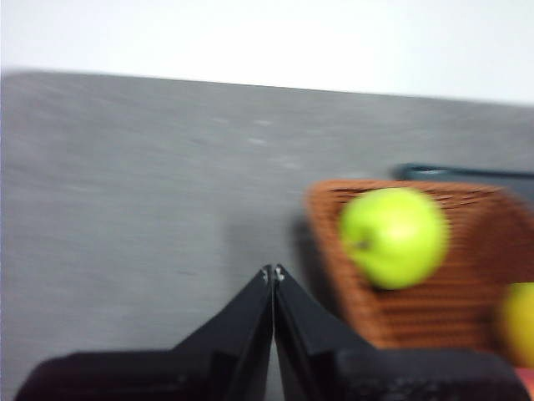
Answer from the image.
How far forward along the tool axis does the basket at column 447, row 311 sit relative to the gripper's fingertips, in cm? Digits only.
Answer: 12
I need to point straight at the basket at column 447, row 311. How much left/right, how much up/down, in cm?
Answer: right: 13 / down: 10
